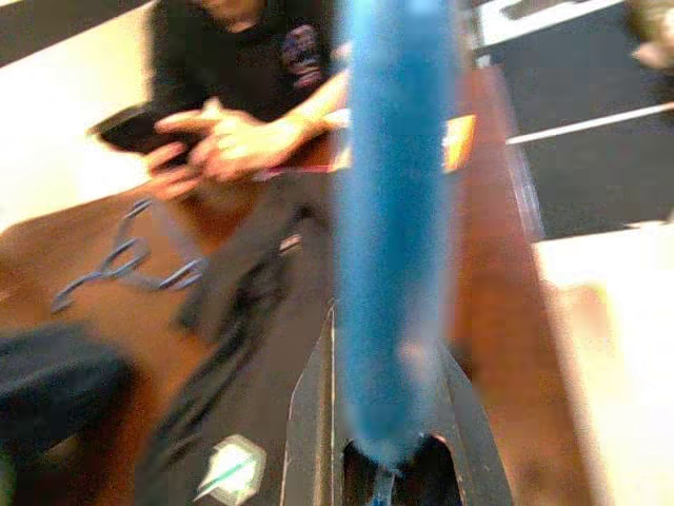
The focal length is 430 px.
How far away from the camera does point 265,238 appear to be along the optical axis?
39.4 centimetres

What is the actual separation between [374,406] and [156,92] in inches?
35.59

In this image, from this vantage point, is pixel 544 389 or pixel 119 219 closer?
pixel 544 389

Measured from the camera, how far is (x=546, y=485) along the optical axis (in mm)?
176

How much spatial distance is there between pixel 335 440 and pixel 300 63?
84.9cm

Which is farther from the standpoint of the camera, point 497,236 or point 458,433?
point 497,236

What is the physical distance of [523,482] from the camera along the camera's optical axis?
17.9cm

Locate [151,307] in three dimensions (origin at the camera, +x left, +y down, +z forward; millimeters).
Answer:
(194, 62, 444)

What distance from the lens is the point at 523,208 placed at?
1.039ft

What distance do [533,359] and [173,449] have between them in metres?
0.20

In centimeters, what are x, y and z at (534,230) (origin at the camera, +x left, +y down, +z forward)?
(-13.6, -1.2, 29.5)

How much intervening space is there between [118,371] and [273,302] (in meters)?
0.15

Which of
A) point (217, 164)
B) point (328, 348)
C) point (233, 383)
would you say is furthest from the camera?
point (217, 164)

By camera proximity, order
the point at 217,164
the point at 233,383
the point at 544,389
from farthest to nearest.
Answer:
the point at 217,164, the point at 233,383, the point at 544,389

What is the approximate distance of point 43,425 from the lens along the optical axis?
0.31 metres

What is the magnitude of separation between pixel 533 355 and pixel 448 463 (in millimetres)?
178

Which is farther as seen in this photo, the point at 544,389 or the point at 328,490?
the point at 544,389

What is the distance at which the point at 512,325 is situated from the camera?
24.0 centimetres

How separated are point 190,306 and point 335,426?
1.101ft

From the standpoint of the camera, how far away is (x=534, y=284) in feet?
0.85

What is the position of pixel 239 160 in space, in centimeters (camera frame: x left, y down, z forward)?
(11.7, -10.3, 51.2)

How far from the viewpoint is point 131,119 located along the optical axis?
0.45 meters

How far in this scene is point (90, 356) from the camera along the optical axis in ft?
1.14
